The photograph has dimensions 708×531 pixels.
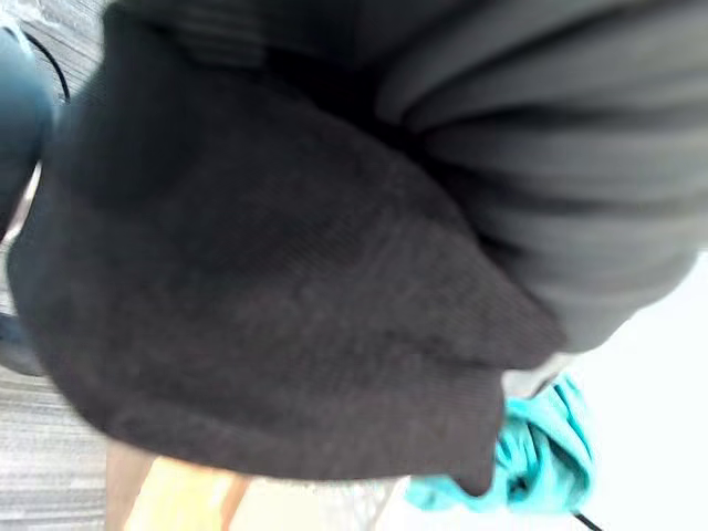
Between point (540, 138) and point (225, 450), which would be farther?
point (225, 450)

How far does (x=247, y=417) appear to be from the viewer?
0.243 ft

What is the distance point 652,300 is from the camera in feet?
0.250

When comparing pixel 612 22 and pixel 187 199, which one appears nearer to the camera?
pixel 612 22

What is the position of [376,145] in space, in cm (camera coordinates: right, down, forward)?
(0.2, -2.4, 6.3)

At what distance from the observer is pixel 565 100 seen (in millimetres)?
51

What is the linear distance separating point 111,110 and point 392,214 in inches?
2.81

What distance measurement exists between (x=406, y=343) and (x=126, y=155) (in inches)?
3.05

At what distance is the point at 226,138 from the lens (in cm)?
6.4

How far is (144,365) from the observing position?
72 mm

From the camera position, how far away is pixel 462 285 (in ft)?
0.222

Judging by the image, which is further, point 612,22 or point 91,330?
point 91,330

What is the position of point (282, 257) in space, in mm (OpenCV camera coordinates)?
(-16, -4, 67)

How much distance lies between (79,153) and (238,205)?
5.2 centimetres

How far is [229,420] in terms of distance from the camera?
0.074 metres

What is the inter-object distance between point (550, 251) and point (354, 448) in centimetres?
6.1

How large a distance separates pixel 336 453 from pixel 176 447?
0.118ft

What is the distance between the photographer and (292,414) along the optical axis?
0.073m

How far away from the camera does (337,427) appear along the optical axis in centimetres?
7.5

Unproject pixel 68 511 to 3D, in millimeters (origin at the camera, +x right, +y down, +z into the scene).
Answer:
(-541, 432, 604)
